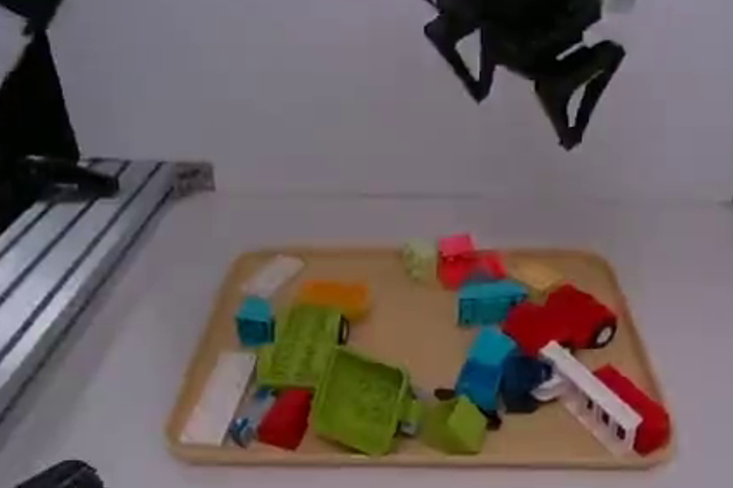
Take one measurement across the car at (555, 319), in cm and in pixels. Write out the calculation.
True size ≈ 9.9 cm
Opposite edges: (502, 325), (614, 313)
Apparent size = √((614 - 502)² + (325 - 313)²) = 113 px
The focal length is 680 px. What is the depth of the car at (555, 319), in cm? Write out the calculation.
Depth = focal length × true size / apparent size = 680 × 9.9 / 113 = 59.6 cm
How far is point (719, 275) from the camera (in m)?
0.694
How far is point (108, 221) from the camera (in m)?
0.706
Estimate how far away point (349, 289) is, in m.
0.626
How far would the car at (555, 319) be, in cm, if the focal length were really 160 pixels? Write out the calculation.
Depth = focal length × true size / apparent size = 160 × 9.9 / 113 = 14.0 cm
